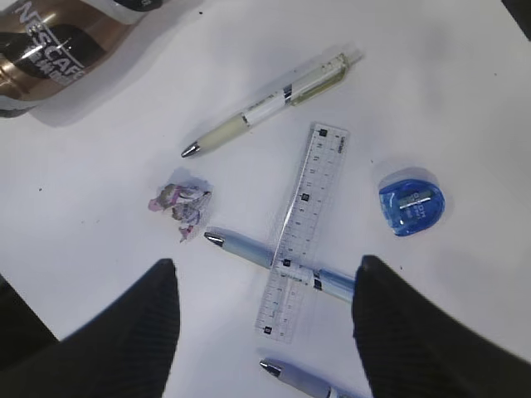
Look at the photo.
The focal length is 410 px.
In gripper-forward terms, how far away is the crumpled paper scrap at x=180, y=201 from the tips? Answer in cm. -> Something like 15.9cm.
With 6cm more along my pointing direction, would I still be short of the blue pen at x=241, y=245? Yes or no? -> yes
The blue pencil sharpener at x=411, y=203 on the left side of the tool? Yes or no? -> no
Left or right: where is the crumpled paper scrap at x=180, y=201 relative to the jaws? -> Should be left.
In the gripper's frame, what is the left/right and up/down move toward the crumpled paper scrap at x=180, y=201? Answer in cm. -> Shift 5.6cm left and 5.8cm down.
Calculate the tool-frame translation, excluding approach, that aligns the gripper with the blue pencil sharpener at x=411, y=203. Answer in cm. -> Go 10.6cm right and 5.8cm down.
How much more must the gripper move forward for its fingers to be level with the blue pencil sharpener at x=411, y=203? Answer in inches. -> 6.0in from the fingertips.
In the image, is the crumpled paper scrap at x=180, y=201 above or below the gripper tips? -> In the image, the crumpled paper scrap at x=180, y=201 is above the gripper tips.
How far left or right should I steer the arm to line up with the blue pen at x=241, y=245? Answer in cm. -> It's 1.3cm left.
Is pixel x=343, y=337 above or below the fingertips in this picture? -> Pixel x=343, y=337 appears below the fingertips in the picture.
